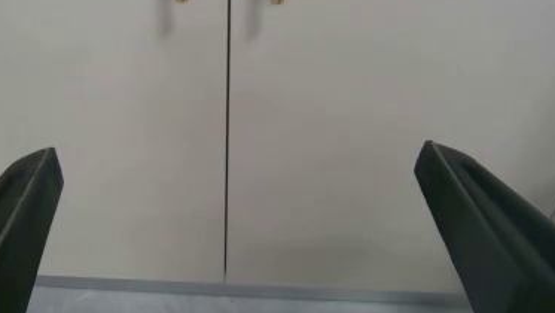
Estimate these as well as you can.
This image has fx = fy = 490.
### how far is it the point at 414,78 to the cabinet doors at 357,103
approximately 56 millimeters

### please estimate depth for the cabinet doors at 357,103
approximately 501 millimeters

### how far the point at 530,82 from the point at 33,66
approximately 472 millimeters

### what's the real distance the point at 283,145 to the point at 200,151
approximately 89 millimeters

